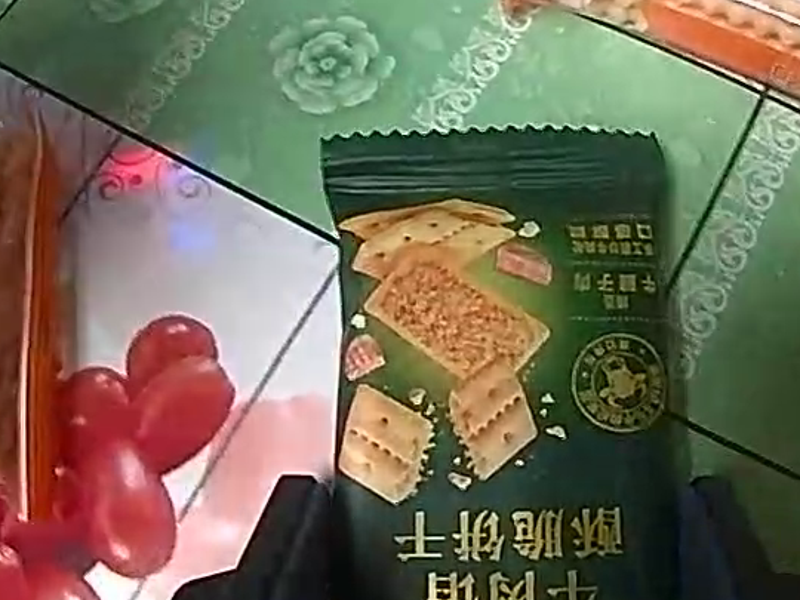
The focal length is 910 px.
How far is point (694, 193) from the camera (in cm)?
13.9
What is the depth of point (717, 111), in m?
0.14
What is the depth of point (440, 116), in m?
0.14
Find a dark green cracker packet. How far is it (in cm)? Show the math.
Location: (510, 485)
Opposite edges: (338, 448), (671, 448)
Size in pixels = 671 - 338 = 333 px
Physical size ≈ 4.4 cm
Depth = focal length × physical size / size in pixels = 910 × 4.4 / 333 = 12.0 cm
